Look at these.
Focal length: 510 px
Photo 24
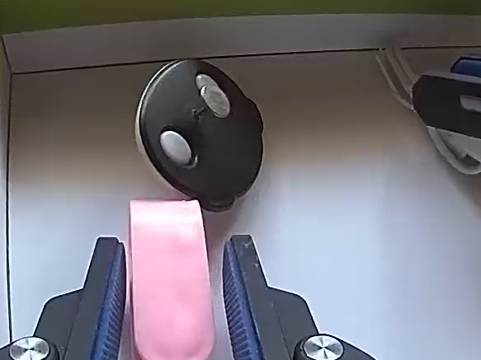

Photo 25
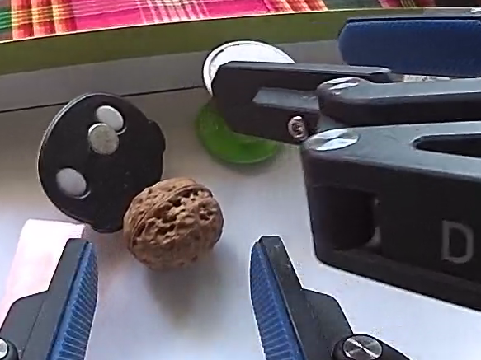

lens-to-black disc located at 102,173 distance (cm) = 15.8
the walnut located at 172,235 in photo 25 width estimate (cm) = 3.0
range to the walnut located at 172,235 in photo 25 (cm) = 14.1
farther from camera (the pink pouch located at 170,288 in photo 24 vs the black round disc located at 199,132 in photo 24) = black round disc
